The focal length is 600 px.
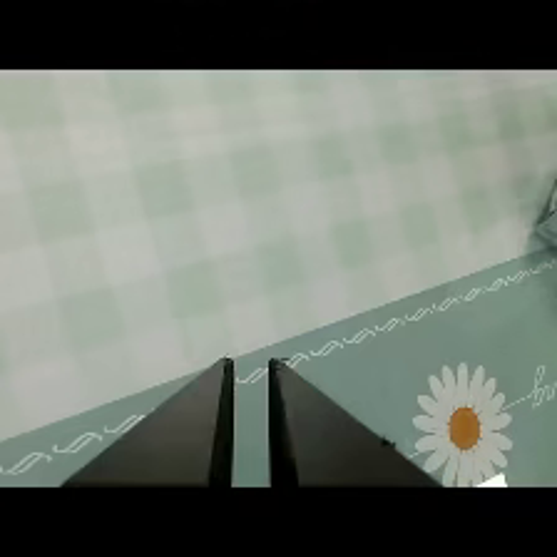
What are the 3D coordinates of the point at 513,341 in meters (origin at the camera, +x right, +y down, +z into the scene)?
(0.251, 0.053, 0.590)

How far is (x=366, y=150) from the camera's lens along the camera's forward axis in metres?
0.54

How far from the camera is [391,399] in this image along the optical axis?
517 millimetres

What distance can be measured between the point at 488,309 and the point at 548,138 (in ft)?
0.70

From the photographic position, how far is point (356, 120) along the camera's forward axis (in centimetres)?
53.5

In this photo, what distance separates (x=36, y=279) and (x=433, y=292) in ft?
1.14

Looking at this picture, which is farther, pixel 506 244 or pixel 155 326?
pixel 506 244

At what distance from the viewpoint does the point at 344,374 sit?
50.0cm

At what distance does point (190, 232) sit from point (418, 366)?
240 millimetres

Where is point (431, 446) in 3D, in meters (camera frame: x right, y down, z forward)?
(0.152, 0.140, 0.530)

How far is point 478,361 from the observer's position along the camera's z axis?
1.860ft

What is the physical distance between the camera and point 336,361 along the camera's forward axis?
49.8cm

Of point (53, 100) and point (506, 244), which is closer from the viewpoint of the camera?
point (53, 100)

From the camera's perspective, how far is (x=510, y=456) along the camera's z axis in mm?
570

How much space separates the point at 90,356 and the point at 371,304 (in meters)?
0.24

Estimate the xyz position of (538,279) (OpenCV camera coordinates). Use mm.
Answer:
(287, -9, 615)

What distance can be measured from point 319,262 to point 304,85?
0.15 meters

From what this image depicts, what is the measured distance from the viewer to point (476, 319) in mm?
571

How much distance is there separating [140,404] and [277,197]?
0.647 feet

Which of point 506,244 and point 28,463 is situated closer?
point 28,463

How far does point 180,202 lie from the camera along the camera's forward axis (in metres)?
0.45
